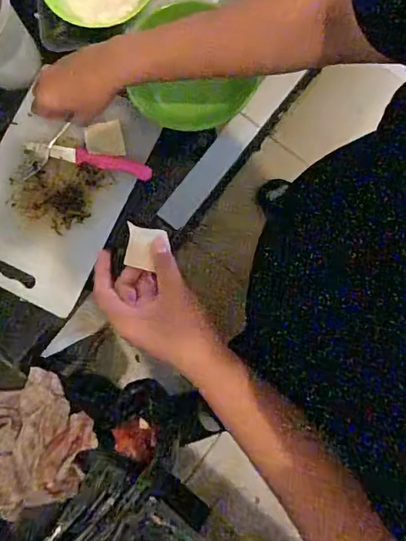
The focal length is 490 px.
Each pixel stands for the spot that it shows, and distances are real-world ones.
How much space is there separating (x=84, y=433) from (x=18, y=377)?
10.5 centimetres

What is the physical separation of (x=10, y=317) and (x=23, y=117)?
0.872 ft

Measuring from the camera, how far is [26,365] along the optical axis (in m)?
0.630

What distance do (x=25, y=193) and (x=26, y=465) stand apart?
32.2 cm

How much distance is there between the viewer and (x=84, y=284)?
0.624 meters

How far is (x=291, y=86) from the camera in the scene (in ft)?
1.549

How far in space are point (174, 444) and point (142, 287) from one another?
9.03 inches

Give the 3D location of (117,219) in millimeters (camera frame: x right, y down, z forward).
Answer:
(-110, -68, 619)

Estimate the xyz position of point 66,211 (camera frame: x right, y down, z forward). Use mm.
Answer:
(-179, -79, 624)

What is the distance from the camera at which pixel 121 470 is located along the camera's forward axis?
0.622m

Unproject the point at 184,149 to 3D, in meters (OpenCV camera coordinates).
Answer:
(-0.023, -0.151, 0.583)

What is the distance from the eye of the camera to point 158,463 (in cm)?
63.1

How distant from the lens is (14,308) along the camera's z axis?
0.632 metres

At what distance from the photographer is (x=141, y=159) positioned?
0.620m

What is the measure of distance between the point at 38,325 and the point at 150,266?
0.211 meters

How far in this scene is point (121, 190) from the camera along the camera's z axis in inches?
24.25

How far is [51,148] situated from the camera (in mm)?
620

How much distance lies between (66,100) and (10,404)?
1.224ft
